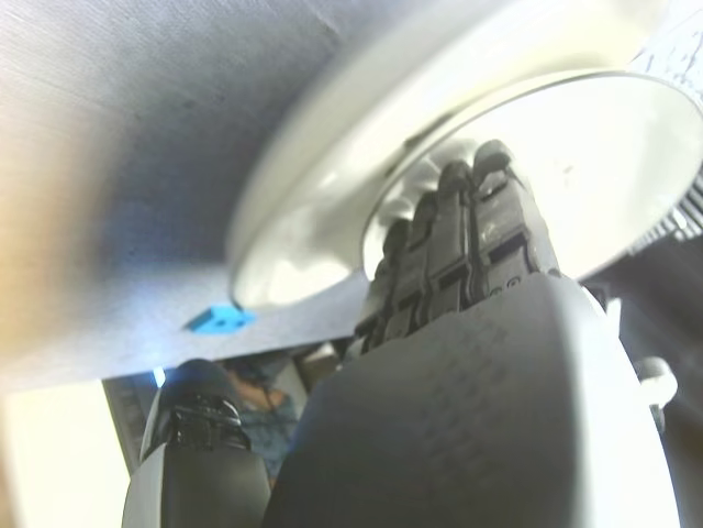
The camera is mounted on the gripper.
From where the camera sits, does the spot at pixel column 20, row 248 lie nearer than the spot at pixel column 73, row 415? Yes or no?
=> yes
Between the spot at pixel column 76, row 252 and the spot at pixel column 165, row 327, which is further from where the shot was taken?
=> the spot at pixel column 165, row 327
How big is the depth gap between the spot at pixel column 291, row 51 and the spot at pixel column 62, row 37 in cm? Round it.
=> roughly 3 cm
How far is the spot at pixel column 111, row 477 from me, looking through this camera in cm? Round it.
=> roughly 41 cm
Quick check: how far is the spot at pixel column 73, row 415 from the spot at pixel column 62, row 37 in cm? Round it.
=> roughly 50 cm
